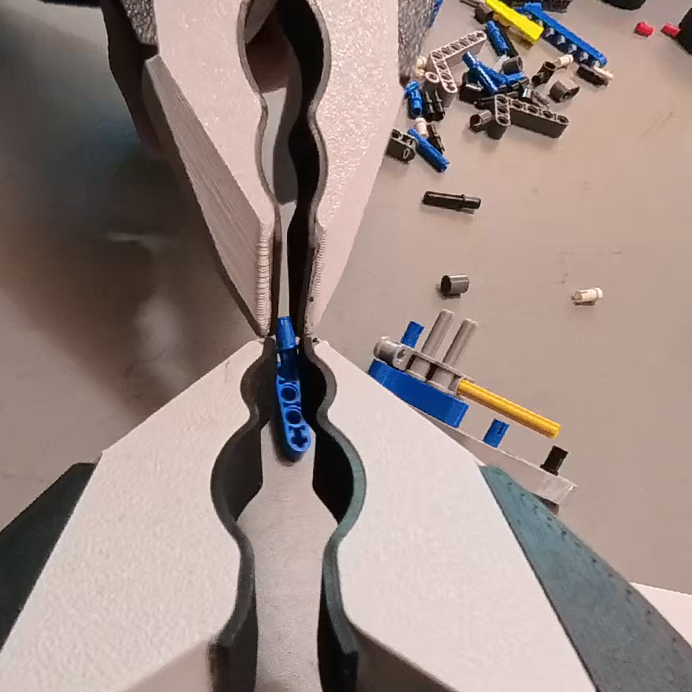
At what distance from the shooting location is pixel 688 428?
24.9 centimetres

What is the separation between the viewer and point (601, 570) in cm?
7.9

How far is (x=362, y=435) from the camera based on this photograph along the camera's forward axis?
0.101 m

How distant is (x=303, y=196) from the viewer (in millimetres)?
155

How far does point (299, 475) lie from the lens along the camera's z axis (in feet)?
0.613

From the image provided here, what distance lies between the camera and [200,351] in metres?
0.201

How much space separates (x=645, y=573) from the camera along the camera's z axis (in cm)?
20.5

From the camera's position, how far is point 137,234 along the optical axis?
22.0 cm
